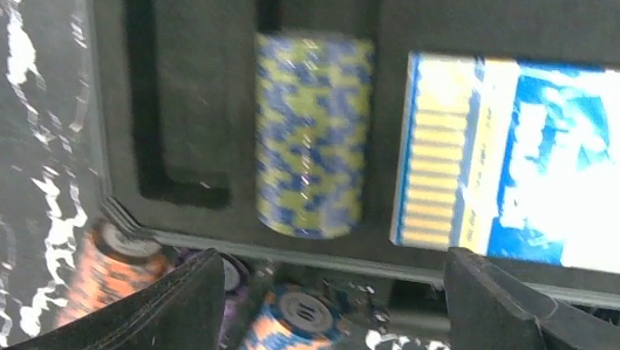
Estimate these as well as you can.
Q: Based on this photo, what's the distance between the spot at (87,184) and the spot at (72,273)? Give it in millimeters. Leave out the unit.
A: 59
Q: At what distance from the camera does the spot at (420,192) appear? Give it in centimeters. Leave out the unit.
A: 17.0
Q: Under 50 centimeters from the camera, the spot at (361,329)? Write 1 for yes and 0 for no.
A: 1
